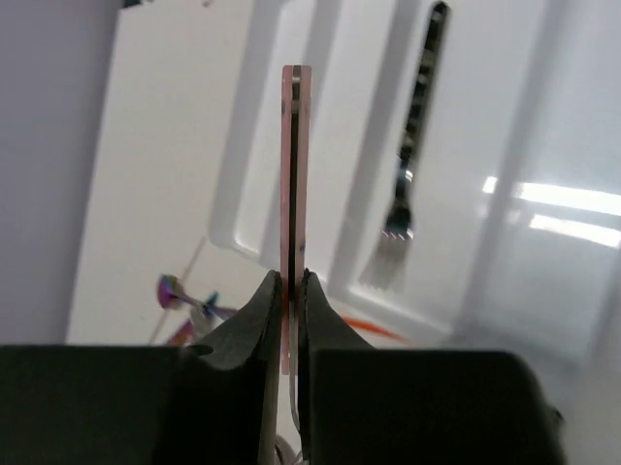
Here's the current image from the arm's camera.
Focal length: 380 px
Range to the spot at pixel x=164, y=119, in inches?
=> I'd estimate 20.8 inches.
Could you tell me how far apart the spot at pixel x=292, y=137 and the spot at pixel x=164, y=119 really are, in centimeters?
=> About 48.4 centimeters apart.
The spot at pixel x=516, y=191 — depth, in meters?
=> The spot at pixel x=516, y=191 sits about 0.237 meters away.
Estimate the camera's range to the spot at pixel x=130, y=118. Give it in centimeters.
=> Maybe 59.6 centimeters.
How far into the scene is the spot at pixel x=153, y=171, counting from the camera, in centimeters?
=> The camera is 53.9 centimeters from the spot at pixel x=153, y=171.
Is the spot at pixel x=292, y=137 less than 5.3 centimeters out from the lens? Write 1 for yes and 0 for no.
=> 0
